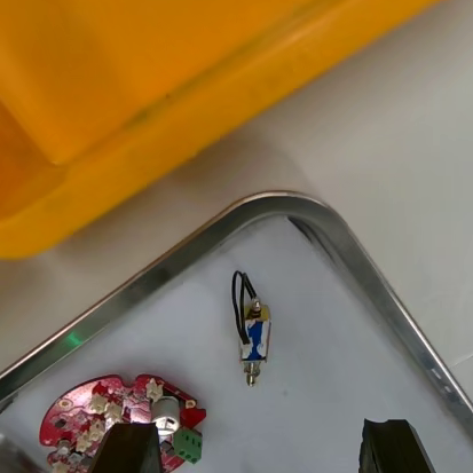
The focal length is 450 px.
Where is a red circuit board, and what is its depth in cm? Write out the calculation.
Position in the image: (77, 424)
Opposite edges: (50, 446), (177, 388)
Apparent span = √((177 − 50)² + (446 − 388)²) = 140 px
Real span ≈ 8.2 cm
Depth = focal length × real span / apparent span = 450 × 8.2 / 140 = 26.4 cm
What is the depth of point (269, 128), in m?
0.23
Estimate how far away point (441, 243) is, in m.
0.26
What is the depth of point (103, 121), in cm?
21.5
